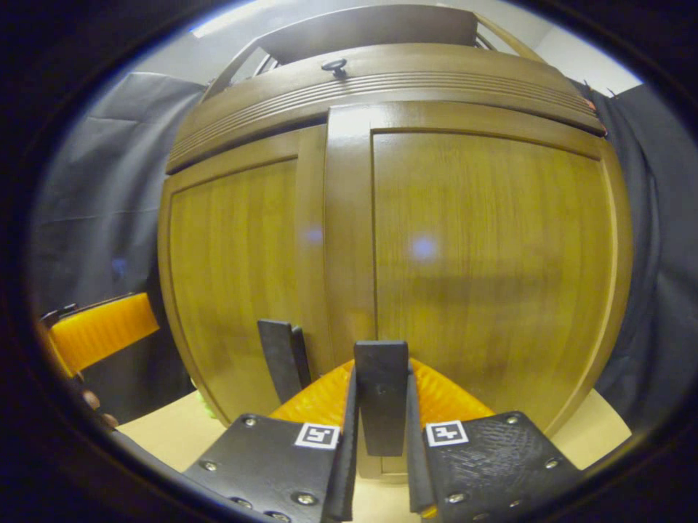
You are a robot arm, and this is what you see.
Seen from the camera, the point at (x=345, y=262) lies at a depth of 5.8 inches.
Measured from the camera, the point at (x=518, y=219) is 4.7 inches away.
The point at (x=518, y=219) and the point at (x=279, y=203) sit about 6.6 inches from each other.
